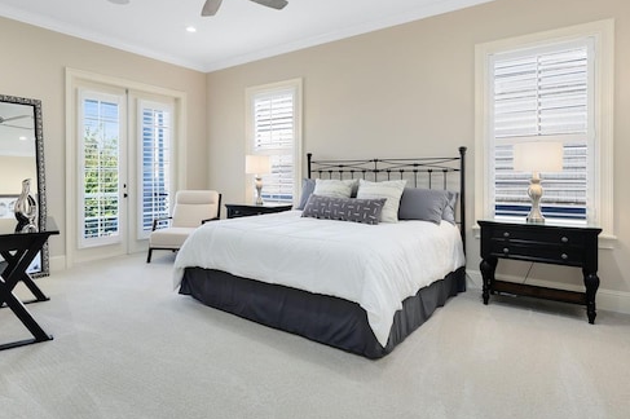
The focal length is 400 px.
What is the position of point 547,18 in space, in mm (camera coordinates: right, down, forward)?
(2111, -1745, 3644)

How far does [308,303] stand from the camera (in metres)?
2.81

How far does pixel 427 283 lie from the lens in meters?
3.11

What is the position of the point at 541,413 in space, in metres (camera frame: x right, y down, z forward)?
(1.07, 0.96, 2.03)

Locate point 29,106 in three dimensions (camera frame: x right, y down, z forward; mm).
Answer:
(-3267, -1176, 4239)

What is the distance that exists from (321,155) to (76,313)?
325 cm

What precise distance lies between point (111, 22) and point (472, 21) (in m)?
4.07

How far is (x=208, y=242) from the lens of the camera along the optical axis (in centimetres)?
334

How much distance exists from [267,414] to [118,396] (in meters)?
0.79

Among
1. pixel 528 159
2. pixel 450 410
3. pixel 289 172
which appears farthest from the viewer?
pixel 289 172

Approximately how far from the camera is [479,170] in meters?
4.04

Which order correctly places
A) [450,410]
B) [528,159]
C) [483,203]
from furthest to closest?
[483,203] > [528,159] > [450,410]

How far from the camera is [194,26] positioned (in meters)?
4.64

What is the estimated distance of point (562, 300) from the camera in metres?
3.34

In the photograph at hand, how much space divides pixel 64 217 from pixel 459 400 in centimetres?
467

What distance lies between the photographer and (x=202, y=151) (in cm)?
638

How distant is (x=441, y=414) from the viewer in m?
2.00

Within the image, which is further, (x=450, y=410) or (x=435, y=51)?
(x=435, y=51)

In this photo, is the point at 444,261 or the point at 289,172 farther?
the point at 289,172

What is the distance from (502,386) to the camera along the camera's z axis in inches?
89.4

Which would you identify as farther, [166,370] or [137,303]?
[137,303]

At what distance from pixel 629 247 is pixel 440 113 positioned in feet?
6.51

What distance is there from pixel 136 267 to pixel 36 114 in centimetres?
213
